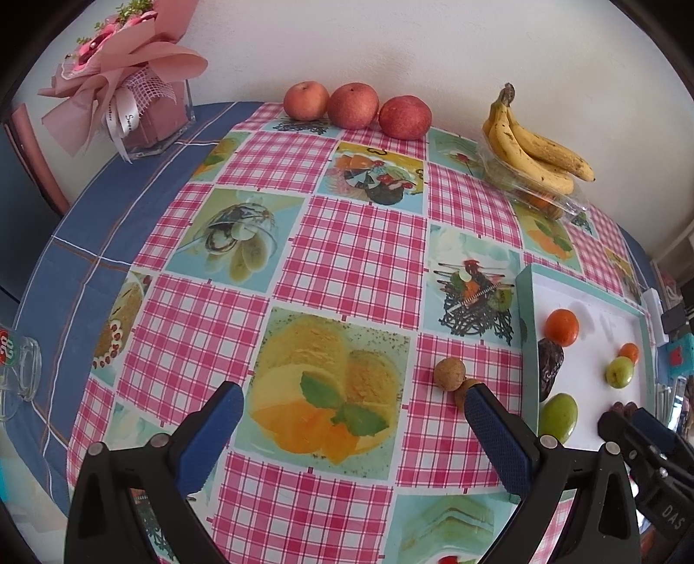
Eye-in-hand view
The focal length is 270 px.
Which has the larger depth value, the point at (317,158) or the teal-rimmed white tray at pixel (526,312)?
The point at (317,158) is the farther one.
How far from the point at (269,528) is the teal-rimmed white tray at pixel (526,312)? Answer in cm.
The distance is about 28.0 centimeters.
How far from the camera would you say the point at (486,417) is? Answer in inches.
Maybe 3.3 inches.
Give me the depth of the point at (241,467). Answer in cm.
Its depth is about 15.3 centimeters.
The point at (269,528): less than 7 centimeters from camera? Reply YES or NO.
NO
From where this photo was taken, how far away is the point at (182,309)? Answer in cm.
It's about 19.7 centimeters away.
